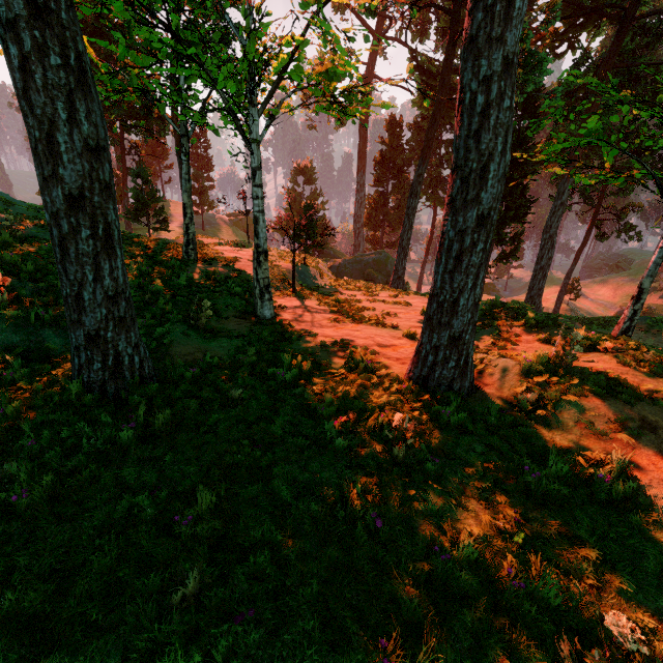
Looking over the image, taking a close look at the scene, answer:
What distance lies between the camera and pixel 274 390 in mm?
6586

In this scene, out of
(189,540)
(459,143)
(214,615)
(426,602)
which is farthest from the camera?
(459,143)

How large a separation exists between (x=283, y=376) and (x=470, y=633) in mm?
4748

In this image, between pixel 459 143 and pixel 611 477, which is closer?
pixel 611 477

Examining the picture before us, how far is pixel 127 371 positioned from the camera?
19.3 feet

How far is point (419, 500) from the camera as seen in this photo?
4250mm

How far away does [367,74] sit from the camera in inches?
1474

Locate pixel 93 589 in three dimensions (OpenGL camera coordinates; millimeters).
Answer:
(-2202, -2394, -3070)

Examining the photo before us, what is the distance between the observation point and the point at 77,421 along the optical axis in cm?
527

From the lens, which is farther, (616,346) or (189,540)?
(616,346)

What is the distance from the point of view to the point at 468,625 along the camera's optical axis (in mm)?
2971

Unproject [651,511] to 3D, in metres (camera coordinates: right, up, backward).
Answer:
(4.03, -2.27, -4.18)

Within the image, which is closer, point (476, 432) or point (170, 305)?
point (476, 432)

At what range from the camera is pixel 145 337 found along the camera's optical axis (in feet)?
26.0

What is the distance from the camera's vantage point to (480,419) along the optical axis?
5828 millimetres

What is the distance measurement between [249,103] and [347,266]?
24.0 m

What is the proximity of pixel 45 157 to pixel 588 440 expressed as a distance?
906 cm

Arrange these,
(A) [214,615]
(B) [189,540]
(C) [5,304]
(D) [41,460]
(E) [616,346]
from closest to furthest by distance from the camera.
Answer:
(A) [214,615]
(B) [189,540]
(D) [41,460]
(C) [5,304]
(E) [616,346]

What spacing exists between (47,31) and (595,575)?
875cm

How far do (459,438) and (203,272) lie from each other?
12.0 meters

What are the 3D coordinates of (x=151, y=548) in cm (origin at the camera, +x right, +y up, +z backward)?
(-191, -230, -352)

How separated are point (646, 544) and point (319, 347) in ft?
21.7

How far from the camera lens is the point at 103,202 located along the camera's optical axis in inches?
196
